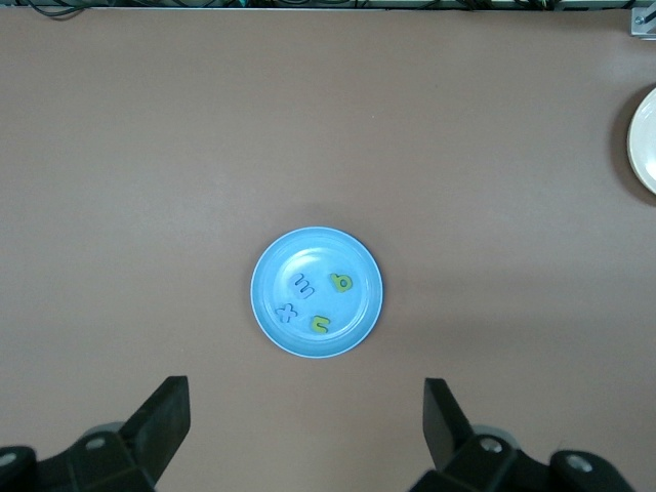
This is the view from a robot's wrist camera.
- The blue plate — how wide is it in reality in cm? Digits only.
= 19.9
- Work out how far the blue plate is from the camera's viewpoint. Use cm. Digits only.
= 62.0
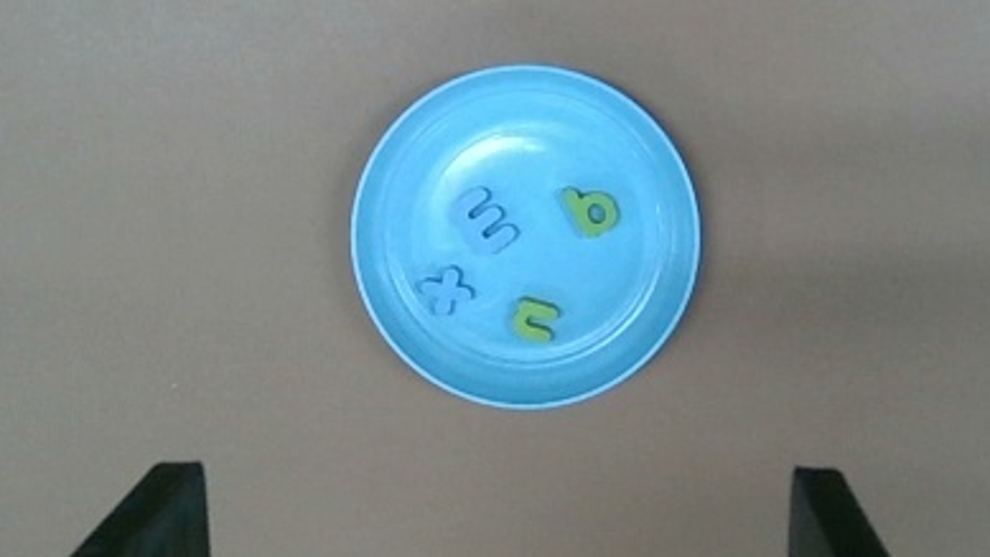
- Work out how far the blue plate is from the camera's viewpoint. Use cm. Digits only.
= 58.4
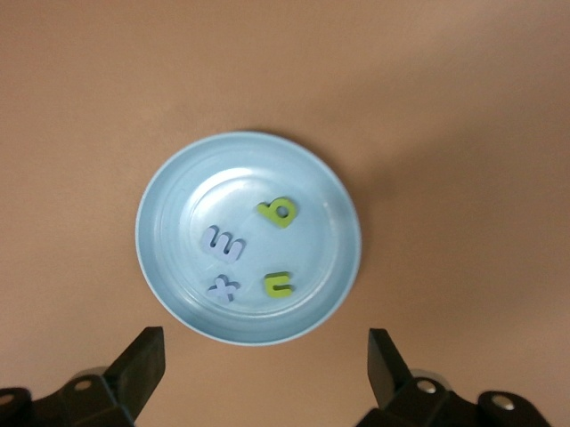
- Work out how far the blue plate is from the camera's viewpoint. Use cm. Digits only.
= 32.3
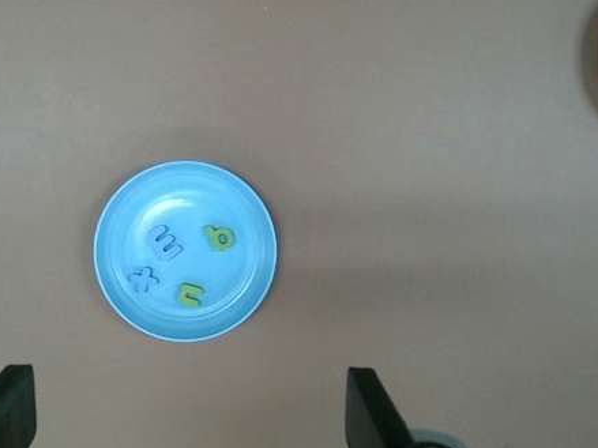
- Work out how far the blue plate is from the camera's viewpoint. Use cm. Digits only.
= 59.6
